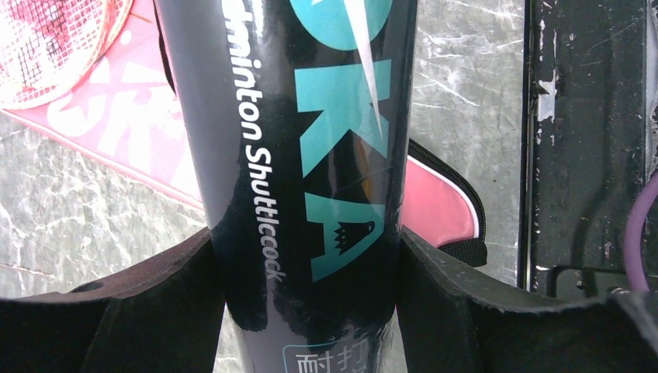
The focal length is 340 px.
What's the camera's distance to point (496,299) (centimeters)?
Point (496,299) lies at roughly 7.0 centimeters from the camera.
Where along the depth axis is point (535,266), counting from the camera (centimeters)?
In camera coordinates, point (535,266) has a depth of 23.5 centimeters.
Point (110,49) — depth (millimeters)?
The distance from the camera to point (110,49) is 376 millimeters.
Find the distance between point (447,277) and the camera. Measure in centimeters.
The camera is separated from point (447,277) by 8.7 centimeters.
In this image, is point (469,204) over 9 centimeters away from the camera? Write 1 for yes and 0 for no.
1
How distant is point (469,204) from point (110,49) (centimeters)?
The vector from point (110,49) to point (469,204) has a length of 41.1 centimeters.
